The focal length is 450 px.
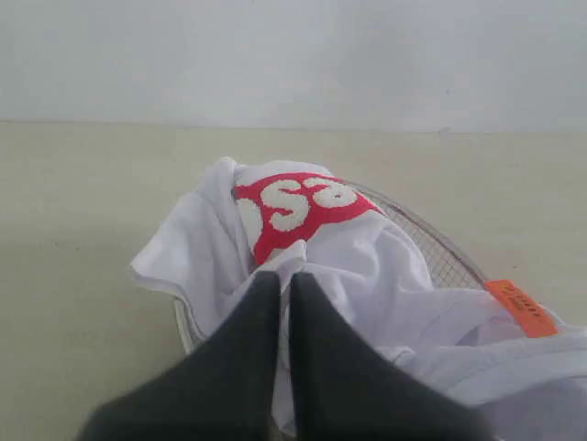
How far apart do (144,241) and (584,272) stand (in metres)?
0.42

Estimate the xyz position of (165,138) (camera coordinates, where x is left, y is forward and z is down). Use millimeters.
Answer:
(176, 629, -86)

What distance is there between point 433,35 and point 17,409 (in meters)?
0.63

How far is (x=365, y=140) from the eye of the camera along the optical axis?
0.66 meters

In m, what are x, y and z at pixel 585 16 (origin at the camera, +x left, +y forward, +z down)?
(-0.418, 0.647, -0.260)

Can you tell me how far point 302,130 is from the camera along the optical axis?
2.235 feet

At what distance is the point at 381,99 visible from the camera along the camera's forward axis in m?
0.68

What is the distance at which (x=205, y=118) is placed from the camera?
2.185ft

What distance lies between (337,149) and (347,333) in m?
0.56

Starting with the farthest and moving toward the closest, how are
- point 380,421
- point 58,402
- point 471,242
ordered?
point 471,242
point 58,402
point 380,421

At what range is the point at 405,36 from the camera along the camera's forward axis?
2.079 ft

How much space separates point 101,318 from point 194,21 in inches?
15.76

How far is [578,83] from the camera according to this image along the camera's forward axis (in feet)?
2.31

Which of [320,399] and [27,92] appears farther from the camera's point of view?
[27,92]

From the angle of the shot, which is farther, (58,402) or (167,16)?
(167,16)

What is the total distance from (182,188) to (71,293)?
0.18 meters

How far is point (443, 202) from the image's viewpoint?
20.28 inches

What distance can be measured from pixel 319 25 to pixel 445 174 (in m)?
0.26

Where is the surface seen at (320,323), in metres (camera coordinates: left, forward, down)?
(-0.005, 0.085, 0.023)

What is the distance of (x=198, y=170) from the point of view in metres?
0.56

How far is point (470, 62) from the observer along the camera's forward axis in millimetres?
666

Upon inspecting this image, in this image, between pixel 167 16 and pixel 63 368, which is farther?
pixel 167 16

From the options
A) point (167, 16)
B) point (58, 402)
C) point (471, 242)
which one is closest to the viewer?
point (58, 402)
